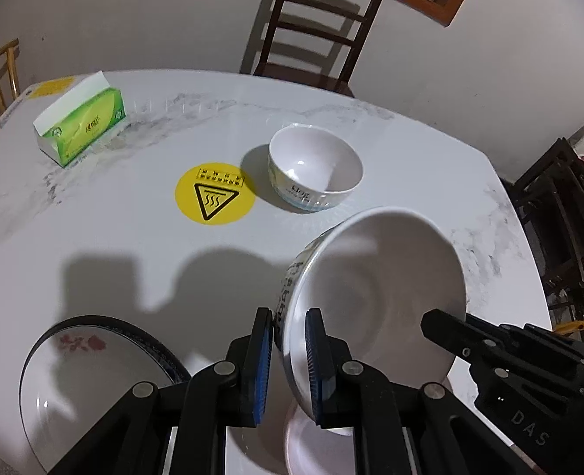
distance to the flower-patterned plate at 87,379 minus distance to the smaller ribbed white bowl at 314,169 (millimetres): -201
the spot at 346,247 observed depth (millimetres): 156
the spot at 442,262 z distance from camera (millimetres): 142
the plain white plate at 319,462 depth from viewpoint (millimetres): 163
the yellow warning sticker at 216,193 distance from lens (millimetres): 313
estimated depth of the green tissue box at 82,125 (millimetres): 266
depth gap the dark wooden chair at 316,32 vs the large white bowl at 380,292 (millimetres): 569
